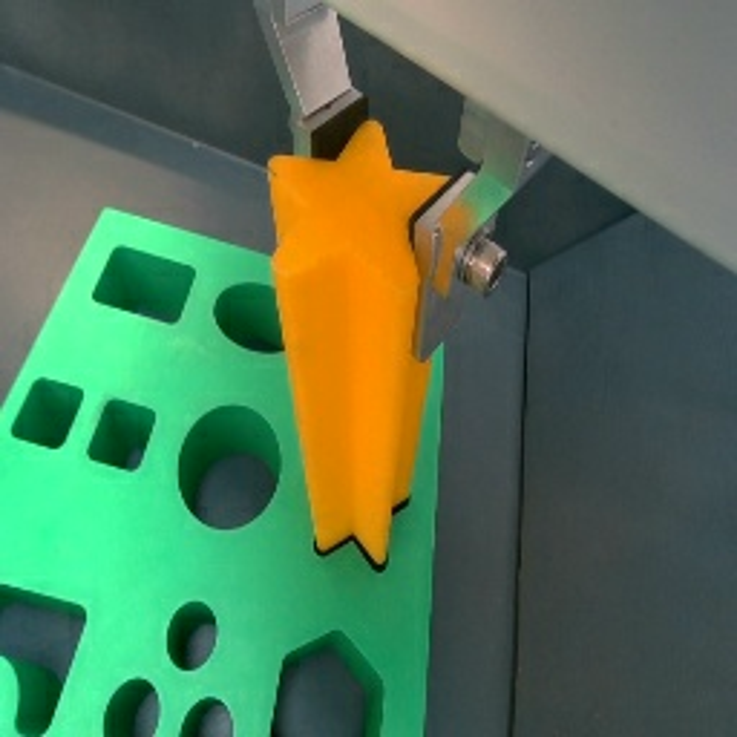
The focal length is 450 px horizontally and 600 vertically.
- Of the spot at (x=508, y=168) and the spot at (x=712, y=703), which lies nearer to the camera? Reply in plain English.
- In the depth comparison of the spot at (x=508, y=168) and the spot at (x=712, y=703), the closer one is the spot at (x=508, y=168).
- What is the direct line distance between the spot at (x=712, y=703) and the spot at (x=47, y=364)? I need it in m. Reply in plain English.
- Measured point to point, the spot at (x=712, y=703) and the spot at (x=47, y=364) are 0.350 m apart.
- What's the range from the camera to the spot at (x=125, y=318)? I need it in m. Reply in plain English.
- The spot at (x=125, y=318) is at a depth of 0.260 m.
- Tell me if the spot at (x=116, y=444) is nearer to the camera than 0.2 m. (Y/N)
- N
